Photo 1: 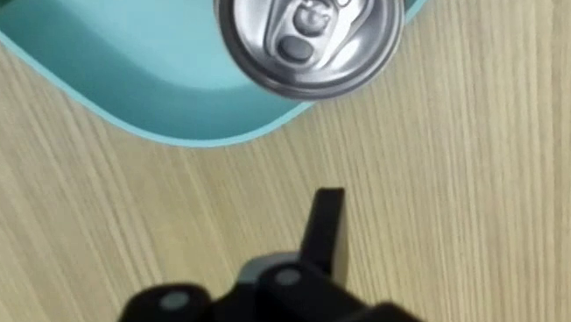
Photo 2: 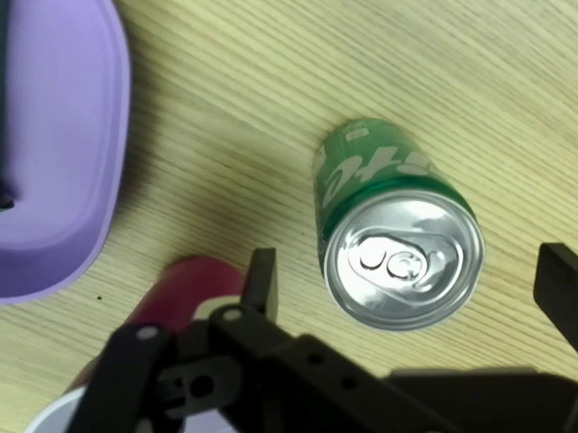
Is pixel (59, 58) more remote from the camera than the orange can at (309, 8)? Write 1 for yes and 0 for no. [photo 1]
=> 1
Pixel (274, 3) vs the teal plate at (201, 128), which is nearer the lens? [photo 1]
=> It looks like pixel (274, 3) is nearer.
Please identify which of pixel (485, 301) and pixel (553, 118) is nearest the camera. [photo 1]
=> Pixel (553, 118) is nearer.
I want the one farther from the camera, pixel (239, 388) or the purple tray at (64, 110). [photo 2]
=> My answer is the purple tray at (64, 110).
